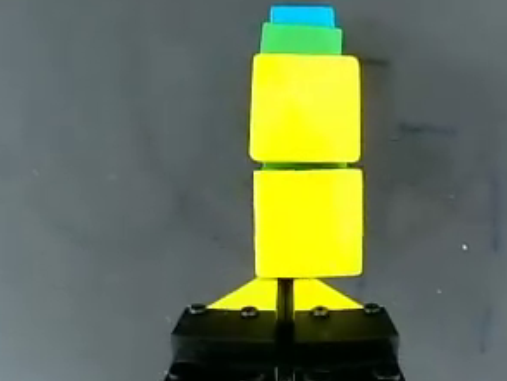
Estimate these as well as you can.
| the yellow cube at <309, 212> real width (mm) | 27 |
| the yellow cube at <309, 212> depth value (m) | 0.089 |
